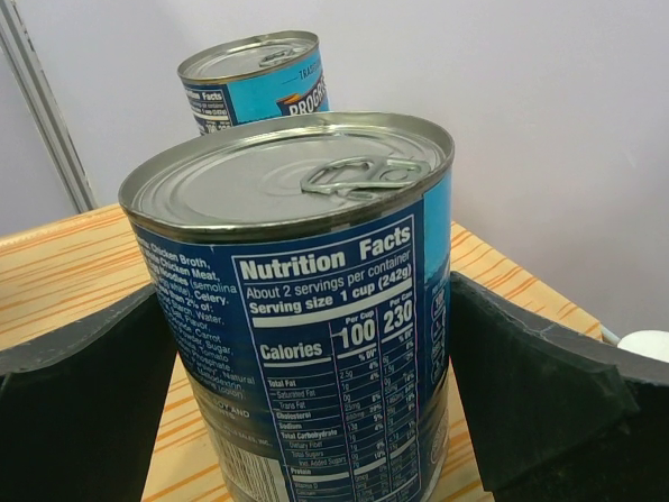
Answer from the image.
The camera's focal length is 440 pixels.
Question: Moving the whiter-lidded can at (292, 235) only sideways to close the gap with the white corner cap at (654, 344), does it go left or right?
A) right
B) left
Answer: A)

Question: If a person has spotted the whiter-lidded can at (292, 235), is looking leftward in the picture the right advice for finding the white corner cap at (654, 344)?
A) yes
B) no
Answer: B)

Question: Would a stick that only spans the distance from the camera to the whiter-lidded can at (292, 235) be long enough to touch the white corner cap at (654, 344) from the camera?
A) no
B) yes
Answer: A)

